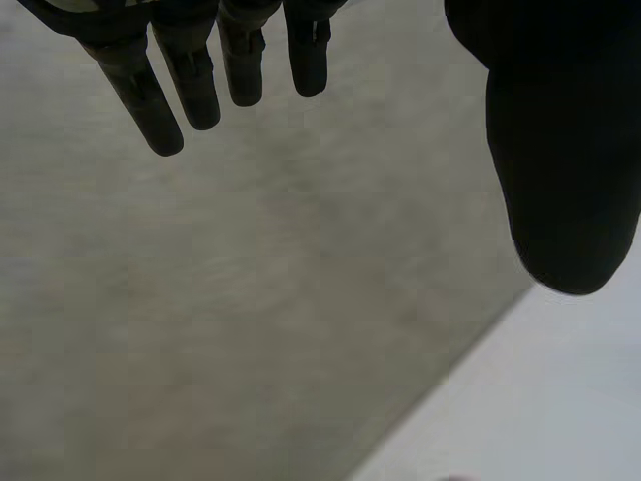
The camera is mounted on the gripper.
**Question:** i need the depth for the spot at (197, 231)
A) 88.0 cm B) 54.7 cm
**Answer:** B

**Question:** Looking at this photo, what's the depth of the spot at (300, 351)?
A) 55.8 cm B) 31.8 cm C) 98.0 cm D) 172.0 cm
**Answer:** A

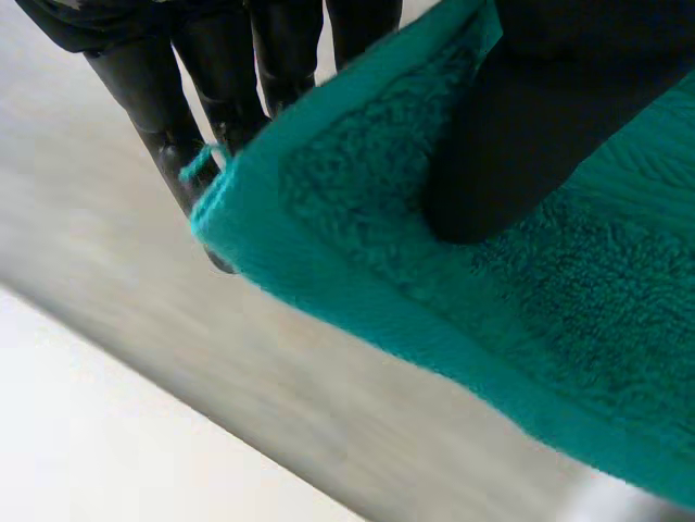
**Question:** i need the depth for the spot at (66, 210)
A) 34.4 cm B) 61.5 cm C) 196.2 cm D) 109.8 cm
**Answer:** B

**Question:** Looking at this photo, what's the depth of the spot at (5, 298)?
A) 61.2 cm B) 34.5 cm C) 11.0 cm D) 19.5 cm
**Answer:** A

